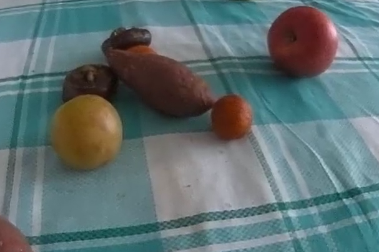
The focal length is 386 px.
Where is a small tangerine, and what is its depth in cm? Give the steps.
Position in the image: (231, 116)
Endpoints: (231, 94), (231, 140)
Span in pixels = 140 - 94 = 46 px
Physical span ~ 3.3 cm
Distance = focal length * physical span / span in pixels = 386 * 3.3 / 46 = 27.7 cm
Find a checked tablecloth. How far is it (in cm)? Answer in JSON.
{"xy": [270, 192], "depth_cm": 25.3}
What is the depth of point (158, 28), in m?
0.403
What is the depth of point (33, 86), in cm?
31.5
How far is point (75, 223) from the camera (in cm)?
22.5
